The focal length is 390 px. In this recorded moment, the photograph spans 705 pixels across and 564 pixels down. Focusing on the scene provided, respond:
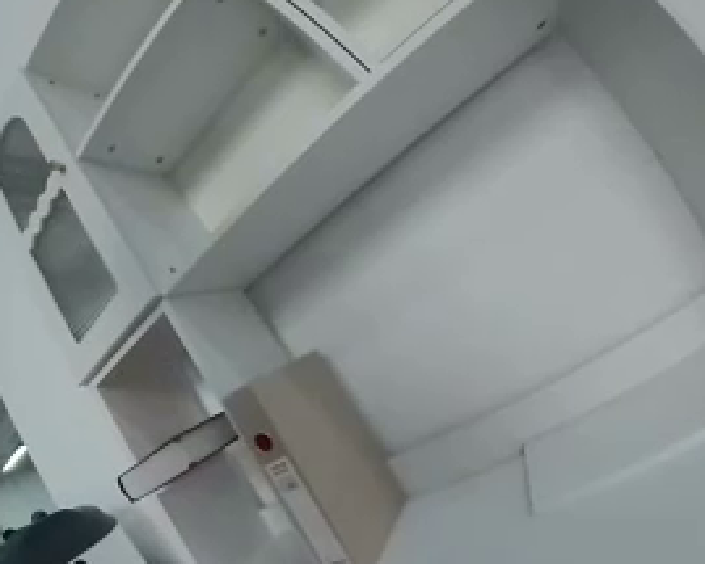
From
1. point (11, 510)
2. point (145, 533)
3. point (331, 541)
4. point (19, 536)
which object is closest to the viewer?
point (331, 541)

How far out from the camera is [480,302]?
2.175 feet

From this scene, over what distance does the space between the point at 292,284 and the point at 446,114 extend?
0.390 m

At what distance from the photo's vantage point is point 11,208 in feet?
2.170

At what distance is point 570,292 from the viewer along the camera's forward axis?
2.043 ft

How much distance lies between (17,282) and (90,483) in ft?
2.547

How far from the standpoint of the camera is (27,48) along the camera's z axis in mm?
977

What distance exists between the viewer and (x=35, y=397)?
3.489 ft

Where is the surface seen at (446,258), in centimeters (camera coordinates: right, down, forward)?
(15.1, -3.9, 67.8)

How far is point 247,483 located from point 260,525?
0.102 m

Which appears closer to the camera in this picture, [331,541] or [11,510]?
[331,541]

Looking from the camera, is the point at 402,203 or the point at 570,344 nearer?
the point at 570,344

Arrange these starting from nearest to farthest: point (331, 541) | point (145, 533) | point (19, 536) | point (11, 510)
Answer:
1. point (331, 541)
2. point (19, 536)
3. point (145, 533)
4. point (11, 510)

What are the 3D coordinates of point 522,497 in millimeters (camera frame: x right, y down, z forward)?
(242, 265, 492)

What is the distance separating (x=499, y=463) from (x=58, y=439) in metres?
1.333

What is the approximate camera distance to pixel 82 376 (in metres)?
0.606

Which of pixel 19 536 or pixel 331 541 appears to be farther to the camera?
pixel 19 536

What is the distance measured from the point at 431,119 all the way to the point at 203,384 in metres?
0.689

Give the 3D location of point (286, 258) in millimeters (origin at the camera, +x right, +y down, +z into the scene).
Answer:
(-120, -46, 759)

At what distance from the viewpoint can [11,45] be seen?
1.012 meters

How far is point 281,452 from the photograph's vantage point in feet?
1.583

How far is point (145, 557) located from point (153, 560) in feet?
0.137

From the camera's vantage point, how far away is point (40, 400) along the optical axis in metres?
1.055
